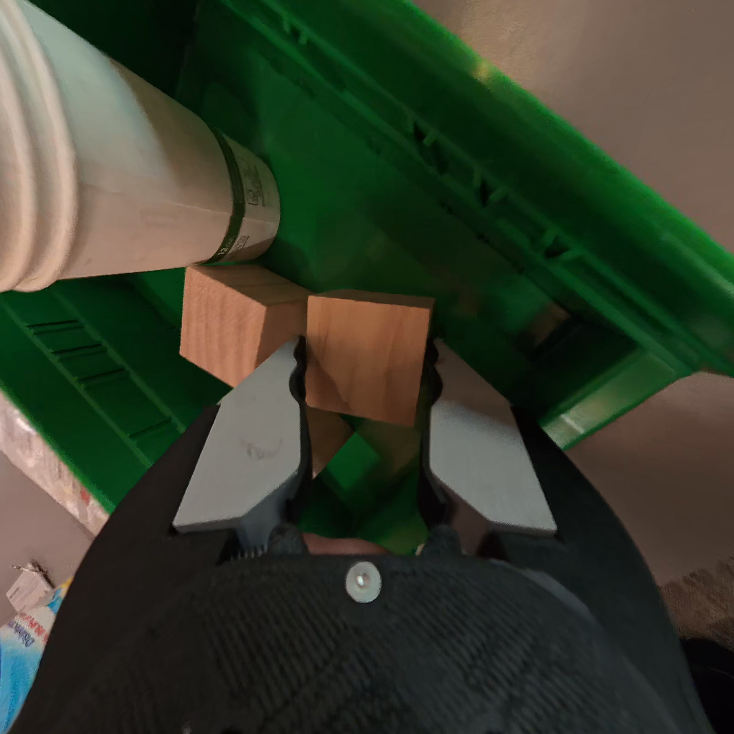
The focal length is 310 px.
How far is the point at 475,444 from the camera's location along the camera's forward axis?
0.260 feet

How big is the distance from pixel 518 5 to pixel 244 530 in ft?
0.674

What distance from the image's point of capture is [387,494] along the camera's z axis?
0.659ft

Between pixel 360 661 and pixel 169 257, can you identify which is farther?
pixel 169 257

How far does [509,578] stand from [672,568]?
181 mm

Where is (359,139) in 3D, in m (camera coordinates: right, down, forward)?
(-0.004, -0.114, 0.154)

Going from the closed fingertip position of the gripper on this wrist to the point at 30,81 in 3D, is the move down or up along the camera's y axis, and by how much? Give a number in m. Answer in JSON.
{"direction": "up", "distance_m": 0.056}

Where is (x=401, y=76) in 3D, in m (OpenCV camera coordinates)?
(0.008, -0.064, 0.068)

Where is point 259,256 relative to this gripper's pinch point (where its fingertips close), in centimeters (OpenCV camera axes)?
(-6.8, -5.6, 4.3)

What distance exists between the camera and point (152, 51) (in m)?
0.168

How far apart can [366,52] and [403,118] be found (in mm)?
19

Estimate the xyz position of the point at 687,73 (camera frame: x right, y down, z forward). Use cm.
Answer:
(11.5, -10.6, 11.1)

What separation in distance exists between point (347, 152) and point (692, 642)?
135.3cm

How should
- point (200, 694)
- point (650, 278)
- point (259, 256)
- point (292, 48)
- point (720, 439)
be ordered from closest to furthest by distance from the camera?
point (200, 694)
point (650, 278)
point (292, 48)
point (720, 439)
point (259, 256)

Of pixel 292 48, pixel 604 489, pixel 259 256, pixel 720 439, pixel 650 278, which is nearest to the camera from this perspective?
pixel 650 278

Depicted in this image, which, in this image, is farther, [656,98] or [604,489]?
[604,489]

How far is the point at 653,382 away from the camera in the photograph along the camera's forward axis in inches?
3.86

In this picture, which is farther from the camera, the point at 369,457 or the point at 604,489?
the point at 369,457

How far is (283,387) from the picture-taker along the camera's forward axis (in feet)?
0.323

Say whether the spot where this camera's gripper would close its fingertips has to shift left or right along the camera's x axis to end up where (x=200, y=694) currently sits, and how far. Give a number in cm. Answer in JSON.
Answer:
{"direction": "left", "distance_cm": 2.1}

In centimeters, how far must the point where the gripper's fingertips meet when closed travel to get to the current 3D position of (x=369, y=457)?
9.1

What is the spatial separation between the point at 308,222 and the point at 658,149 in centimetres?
15.7

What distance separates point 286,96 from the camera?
0.163m

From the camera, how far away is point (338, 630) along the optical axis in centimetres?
4.4

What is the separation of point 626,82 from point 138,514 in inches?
8.19

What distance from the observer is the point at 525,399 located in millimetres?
137

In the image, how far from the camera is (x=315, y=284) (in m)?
0.186
